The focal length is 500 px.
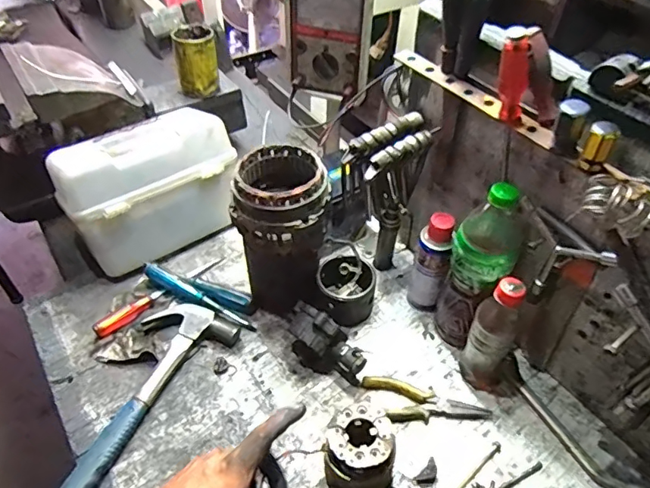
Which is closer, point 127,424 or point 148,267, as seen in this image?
point 127,424

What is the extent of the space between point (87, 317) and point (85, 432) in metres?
0.178

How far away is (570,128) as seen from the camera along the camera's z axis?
464mm

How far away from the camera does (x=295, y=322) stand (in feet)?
2.290

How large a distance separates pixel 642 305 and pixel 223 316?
54.5 centimetres

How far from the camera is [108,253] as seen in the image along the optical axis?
2.577 feet

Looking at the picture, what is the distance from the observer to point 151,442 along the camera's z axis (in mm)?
642

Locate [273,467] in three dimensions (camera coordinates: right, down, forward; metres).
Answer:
(-0.050, 0.219, 0.494)

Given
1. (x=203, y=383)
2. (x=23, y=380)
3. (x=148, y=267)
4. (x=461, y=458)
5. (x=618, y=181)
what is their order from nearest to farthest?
1. (x=618, y=181)
2. (x=461, y=458)
3. (x=203, y=383)
4. (x=148, y=267)
5. (x=23, y=380)

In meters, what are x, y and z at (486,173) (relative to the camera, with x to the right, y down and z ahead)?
(0.207, -0.090, 0.646)

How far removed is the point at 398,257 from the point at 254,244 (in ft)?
0.958

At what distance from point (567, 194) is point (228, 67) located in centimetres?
103.5

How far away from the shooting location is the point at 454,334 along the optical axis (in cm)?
73.6

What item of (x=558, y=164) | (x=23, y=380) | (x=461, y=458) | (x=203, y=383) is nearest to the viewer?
(x=558, y=164)

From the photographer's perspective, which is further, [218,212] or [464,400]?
[218,212]

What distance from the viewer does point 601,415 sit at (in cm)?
65.9

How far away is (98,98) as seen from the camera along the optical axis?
0.831m

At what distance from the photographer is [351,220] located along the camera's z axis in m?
0.848

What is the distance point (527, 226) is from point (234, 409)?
0.448 meters

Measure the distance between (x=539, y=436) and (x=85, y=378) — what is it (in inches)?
24.33

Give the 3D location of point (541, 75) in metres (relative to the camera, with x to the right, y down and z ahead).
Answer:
(0.213, -0.166, 0.497)

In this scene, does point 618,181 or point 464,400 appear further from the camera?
point 464,400

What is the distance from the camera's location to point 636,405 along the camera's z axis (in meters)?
0.518
